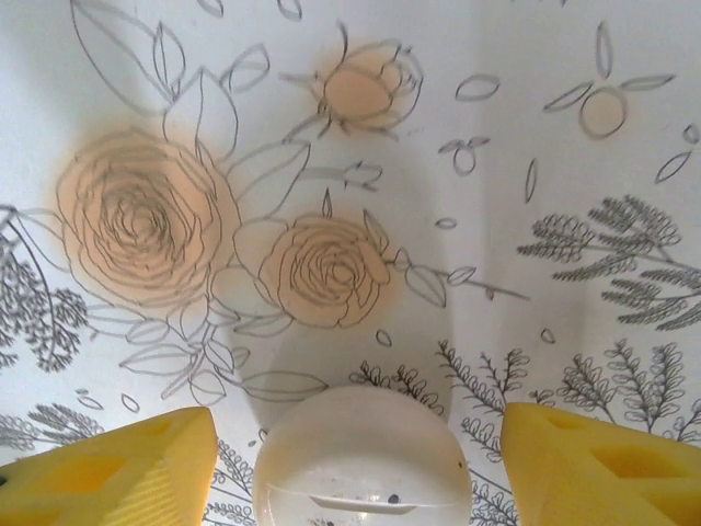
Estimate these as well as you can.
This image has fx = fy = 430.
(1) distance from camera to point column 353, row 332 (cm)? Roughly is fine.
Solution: approximately 10 cm
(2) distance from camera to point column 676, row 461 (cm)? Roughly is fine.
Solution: approximately 6 cm
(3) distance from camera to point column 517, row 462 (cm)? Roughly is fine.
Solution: approximately 9 cm
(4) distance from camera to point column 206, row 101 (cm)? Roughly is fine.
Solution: approximately 9 cm
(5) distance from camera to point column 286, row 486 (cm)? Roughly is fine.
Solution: approximately 9 cm
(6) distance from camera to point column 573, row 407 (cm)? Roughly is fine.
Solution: approximately 10 cm
